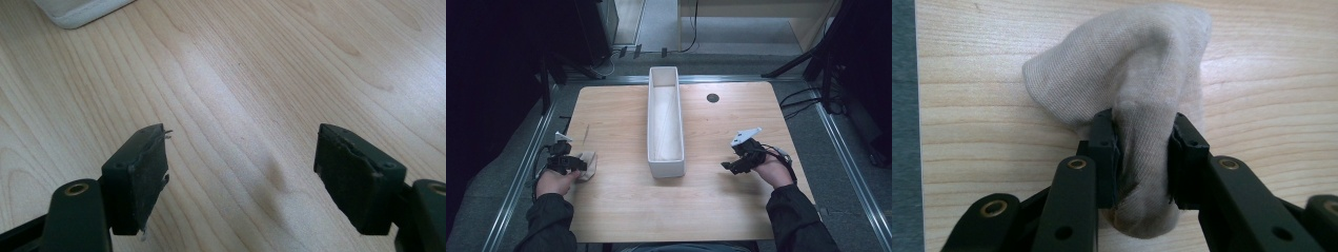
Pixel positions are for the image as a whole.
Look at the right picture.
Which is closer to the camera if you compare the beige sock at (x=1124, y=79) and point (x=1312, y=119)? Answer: the beige sock at (x=1124, y=79)
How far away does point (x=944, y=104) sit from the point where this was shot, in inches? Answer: approx. 4.0 inches
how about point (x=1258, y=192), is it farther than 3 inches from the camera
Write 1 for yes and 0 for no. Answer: 0
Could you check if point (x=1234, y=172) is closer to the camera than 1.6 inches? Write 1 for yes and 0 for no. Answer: 0
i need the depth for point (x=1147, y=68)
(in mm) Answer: approx. 84 millimeters
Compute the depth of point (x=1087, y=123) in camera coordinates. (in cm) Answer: approx. 9.5 centimeters
